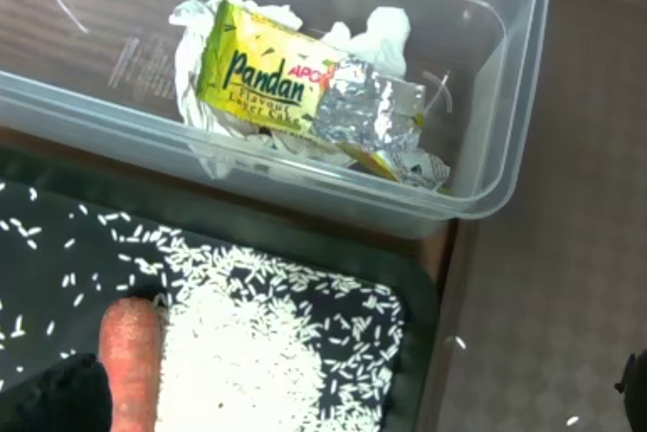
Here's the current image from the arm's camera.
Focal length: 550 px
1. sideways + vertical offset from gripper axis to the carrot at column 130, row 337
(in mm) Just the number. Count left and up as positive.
108, -101
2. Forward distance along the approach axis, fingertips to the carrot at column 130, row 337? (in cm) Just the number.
12.5
